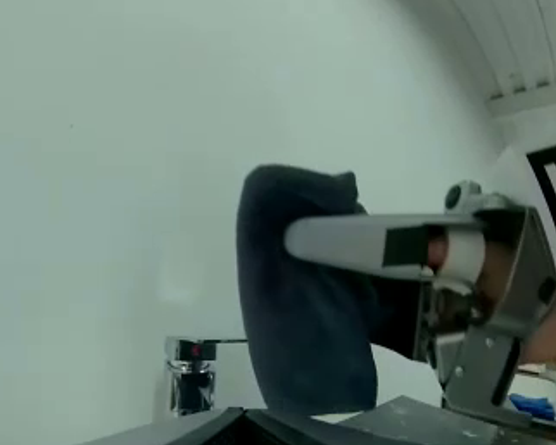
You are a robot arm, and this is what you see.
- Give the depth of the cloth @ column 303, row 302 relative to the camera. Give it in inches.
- 5.8 inches
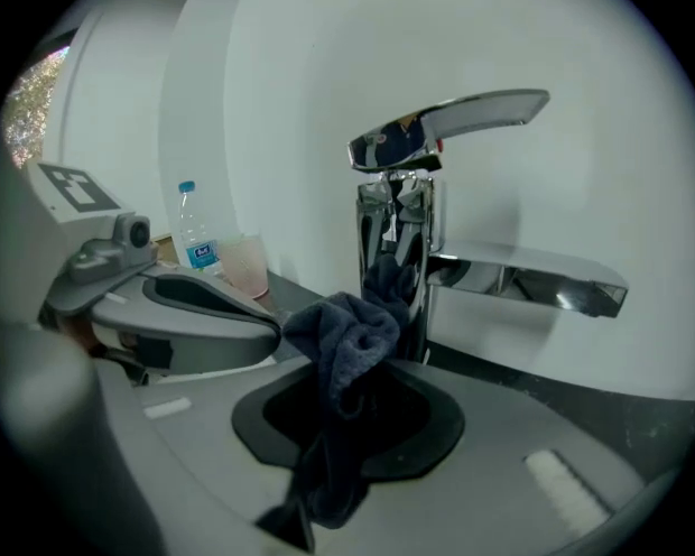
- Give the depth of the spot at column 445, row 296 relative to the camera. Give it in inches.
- 6.0 inches
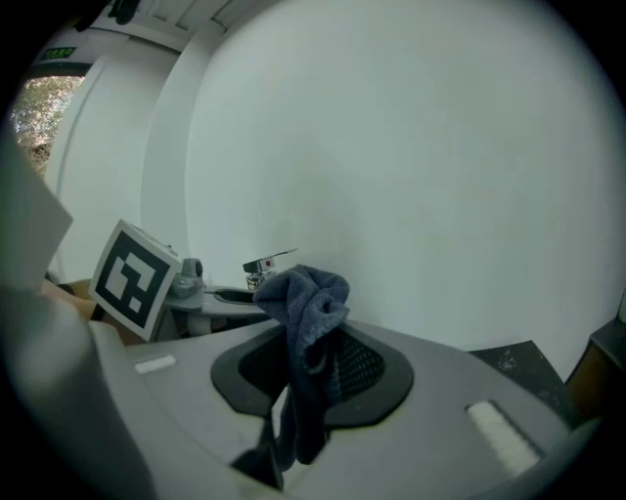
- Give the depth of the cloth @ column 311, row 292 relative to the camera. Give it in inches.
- 3.6 inches
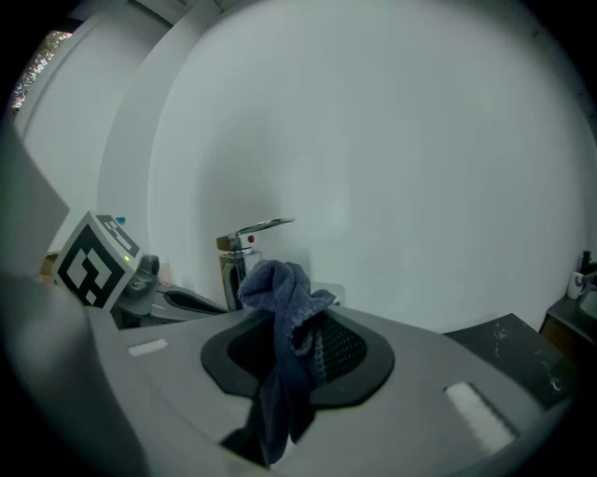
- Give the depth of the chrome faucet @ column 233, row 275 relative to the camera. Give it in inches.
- 6.1 inches
